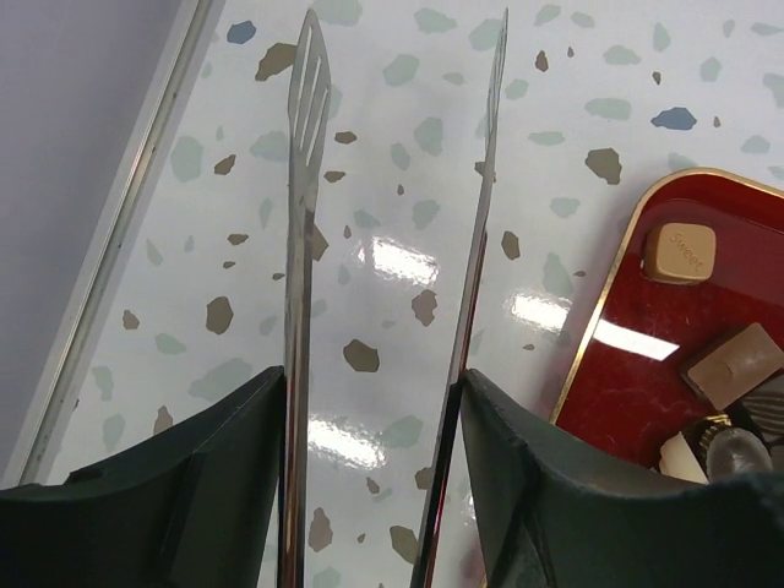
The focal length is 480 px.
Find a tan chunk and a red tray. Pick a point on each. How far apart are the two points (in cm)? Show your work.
Tan chunk: at (679, 248), depth ≈ 20.7 cm
Red tray: at (625, 401), depth ≈ 21.6 cm
Gap in the image plane ≈ 7.2 cm
Depth gap = 21.6 - 20.7 = 0.9 cm
Distance = √(gap in the image plane² + depth gap²) = √(7.2² + 0.9²) = 7.3 cm
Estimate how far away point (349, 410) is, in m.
0.231
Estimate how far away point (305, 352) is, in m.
0.235
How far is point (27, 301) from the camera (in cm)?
25.5
